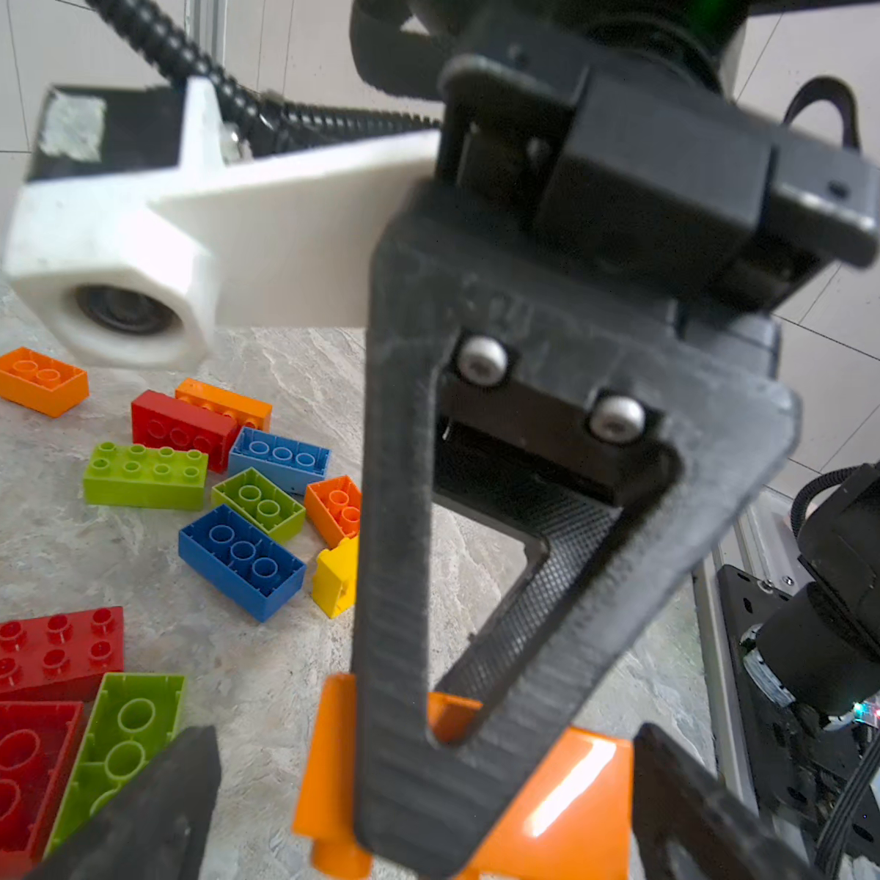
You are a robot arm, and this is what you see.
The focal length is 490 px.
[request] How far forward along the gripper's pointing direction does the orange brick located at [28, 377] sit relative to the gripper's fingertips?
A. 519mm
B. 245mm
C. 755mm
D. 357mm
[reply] B
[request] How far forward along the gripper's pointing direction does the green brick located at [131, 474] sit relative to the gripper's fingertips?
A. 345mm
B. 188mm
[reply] B
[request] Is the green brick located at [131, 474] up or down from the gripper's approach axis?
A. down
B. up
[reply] A
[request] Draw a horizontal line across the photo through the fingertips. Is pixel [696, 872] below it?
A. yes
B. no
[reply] A
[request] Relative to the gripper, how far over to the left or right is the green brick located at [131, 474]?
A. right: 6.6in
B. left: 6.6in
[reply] B
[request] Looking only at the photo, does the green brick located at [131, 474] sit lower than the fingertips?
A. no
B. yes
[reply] A
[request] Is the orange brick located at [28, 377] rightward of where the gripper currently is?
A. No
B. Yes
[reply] A
